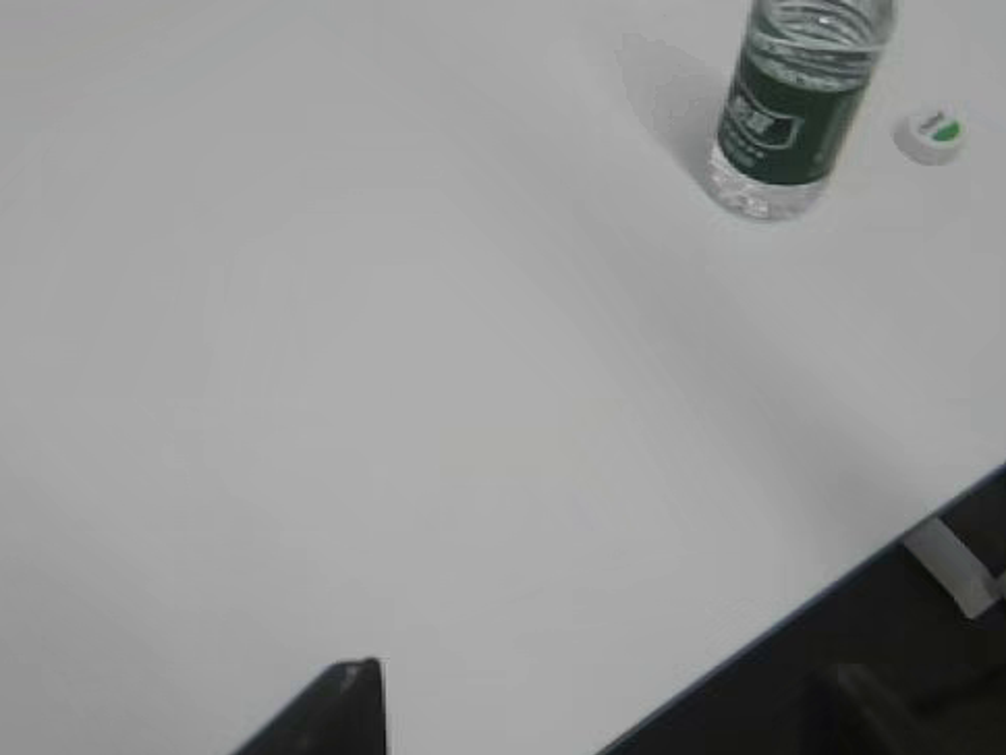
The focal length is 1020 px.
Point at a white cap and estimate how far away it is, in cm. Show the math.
Position in the image: (930, 135)
Opposite edges: (895, 136), (965, 136)
Apparent size = 965 − 895 = 70 px
Physical size ≈ 3.4 cm
Depth = focal length × physical size ÷ apparent size = 1020 × 3.4 ÷ 70 = 49.5 cm
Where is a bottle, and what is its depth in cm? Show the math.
Position in the image: (809, 52)
Opposite edges: (733, 83), (852, 118)
Apparent size = √((852 − 733)² + (118 − 83)²) = 124 px
Physical size ≈ 5.4 cm
Depth = focal length × physical size ÷ apparent size = 1020 × 5.4 ÷ 124 = 44.4 cm
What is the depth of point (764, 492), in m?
0.403
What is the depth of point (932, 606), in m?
1.139
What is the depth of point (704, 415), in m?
0.420
